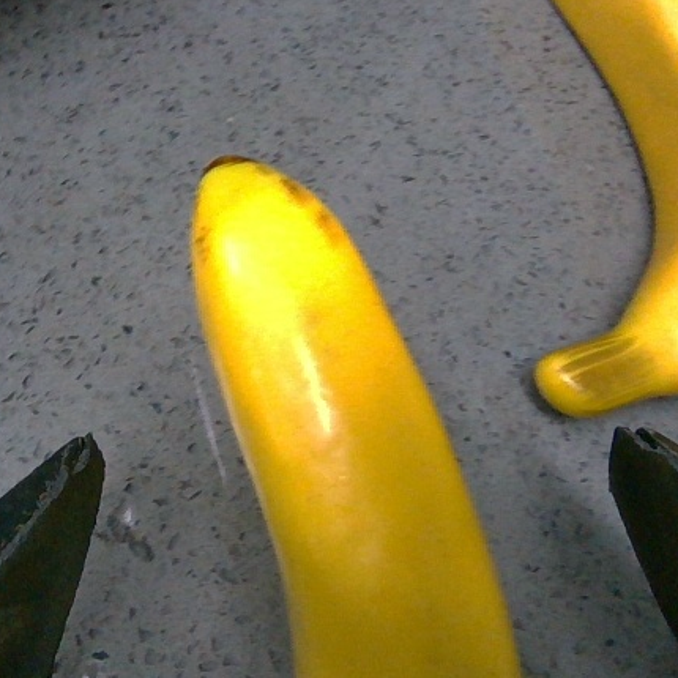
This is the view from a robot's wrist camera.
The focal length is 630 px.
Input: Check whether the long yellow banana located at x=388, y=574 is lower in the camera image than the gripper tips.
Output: Yes.
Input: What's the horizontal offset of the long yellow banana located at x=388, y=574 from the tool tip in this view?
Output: Roughly 0.3 inches right for the long yellow banana located at x=388, y=574.
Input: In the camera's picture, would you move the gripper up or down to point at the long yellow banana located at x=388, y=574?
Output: Down, in the image.
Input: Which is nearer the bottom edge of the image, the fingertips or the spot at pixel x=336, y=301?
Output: The fingertips are closer to the bottom edge than the spot at pixel x=336, y=301.
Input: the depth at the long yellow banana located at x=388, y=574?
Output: I'd say 3.8 inches.
